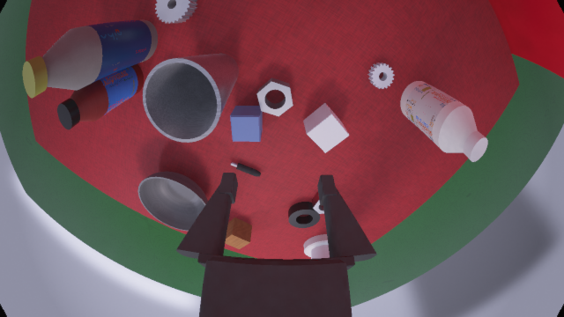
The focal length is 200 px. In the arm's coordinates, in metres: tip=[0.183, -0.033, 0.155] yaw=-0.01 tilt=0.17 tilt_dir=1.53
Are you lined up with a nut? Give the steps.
Nut: pixel (275, 106)
Spot straight below the gripper: (278, 110)
Offset right in the picture: about -0.004 m
Offset up in the picture: about 0.010 m
Picture right, in the arm's axes = (cos(yaw), sin(yaw)) = (cos(-0.01), sin(-0.01)) = (1.000, -0.010)
Picture up, in the arm's axes = (-sin(yaw), cos(yaw)) = (0.010, 1.000)
Move = offset right * picture right + offset up * picture up = -0.004 * (1.000, -0.010) + 0.010 * (0.010, 1.000) = (-0.004, 0.010) m
Goal = tip + move = (0.183, -0.033) + (-0.004, 0.010) = (0.179, -0.023) m
Length of the move = sqrt((-0.004)^2 + 0.010^2) = 0.011 m
Lined up (within 0.02 m)? 0.011 < 0.02, so yes
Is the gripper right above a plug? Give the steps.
Plug: pixel (246, 169)
Spot straight below the gripper: (278, 110)
Offset right in the picture: about -0.047 m
Offset up in the picture: about -0.092 m
Picture right, in the arm's axes = (cos(yaw), sin(yaw)) = (cos(-0.01), sin(-0.01)) = (1.000, -0.010)
Picture up, in the arm's axes = (-sin(yaw), cos(yaw)) = (0.010, 1.000)
Move = offset right * picture right + offset up * picture up = -0.047 * (1.000, -0.010) + (-0.092) * (0.010, 1.000) = (-0.048, -0.092) m
Goal = tip + move = (0.183, -0.033) + (-0.048, -0.092) = (0.135, -0.125) m
Length of the move = sqrt((-0.048)^2 + (-0.092)^2) = 0.104 m
Lined up (within 0.02 m)? 0.104 >= 0.02, so no
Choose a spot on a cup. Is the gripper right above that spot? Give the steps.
Cup: pixel (189, 94)
Spot straight below the gripper: (278, 110)
Offset right in the picture: about -0.094 m
Offset up in the picture: about 0.040 m
Picture right, in the arm's axes = (cos(yaw), sin(yaw)) = (cos(-0.01), sin(-0.01)) = (1.000, -0.010)
Picture up, in the arm's axes = (-sin(yaw), cos(yaw)) = (0.010, 1.000)
Move = offset right * picture right + offset up * picture up = -0.094 * (1.000, -0.010) + 0.040 * (0.010, 1.000) = (-0.094, 0.041) m
Goal = tip + move = (0.183, -0.033) + (-0.094, 0.041) = (0.089, 0.008) m
Length of the move = sqrt((-0.094)^2 + 0.041^2) = 0.103 m
Lined up (within 0.02 m)? 0.103 >= 0.02, so no
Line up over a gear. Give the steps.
Gear: pixel (385, 77)
Spot straight below the gripper: (278, 110)
Offset right in the picture: about 0.135 m
Offset up in the picture: about 0.059 m
Picture right, in the arm's axes = (cos(yaw), sin(yaw)) = (cos(-0.01), sin(-0.01)) = (1.000, -0.010)
Picture up, in the arm's axes = (-sin(yaw), cos(yaw)) = (0.010, 1.000)
Move = offset right * picture right + offset up * picture up = 0.135 * (1.000, -0.010) + 0.059 * (0.010, 1.000) = (0.136, 0.058) m
Goal = tip + move = (0.183, -0.033) + (0.136, 0.058) = (0.319, 0.025) m
Length of the move = sqrt(0.136^2 + 0.058^2) = 0.148 m
Lined up already (within 0.02 m)? 0.148 >= 0.02, so no
